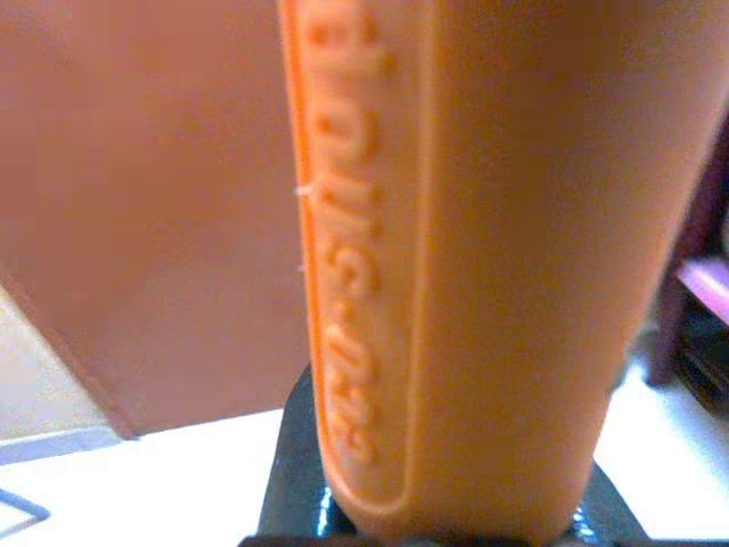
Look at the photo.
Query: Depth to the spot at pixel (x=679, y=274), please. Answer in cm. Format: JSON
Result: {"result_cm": 79.9}
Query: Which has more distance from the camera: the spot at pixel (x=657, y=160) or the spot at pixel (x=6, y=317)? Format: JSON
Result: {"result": "spot at pixel (x=6, y=317)"}
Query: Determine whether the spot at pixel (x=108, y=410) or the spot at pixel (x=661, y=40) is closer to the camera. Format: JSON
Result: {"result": "spot at pixel (x=661, y=40)"}
